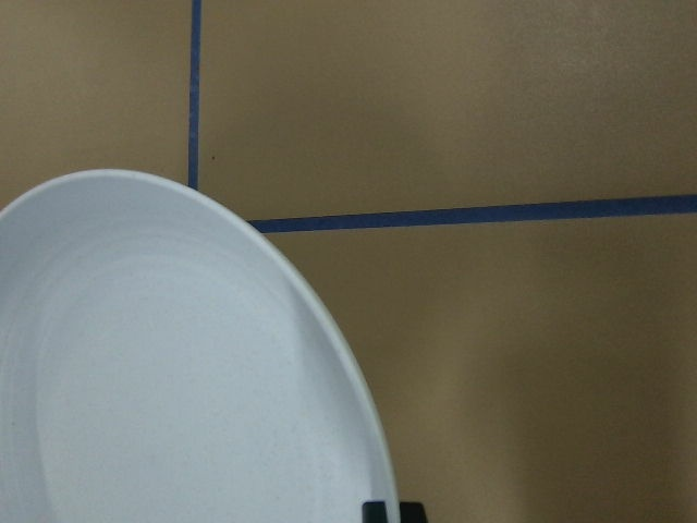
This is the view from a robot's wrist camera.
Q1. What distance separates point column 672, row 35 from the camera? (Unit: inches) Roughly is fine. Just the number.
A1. 11

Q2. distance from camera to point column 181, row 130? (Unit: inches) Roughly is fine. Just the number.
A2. 16

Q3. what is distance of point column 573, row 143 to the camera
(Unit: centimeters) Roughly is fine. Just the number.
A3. 30

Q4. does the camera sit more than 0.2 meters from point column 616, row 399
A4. Yes

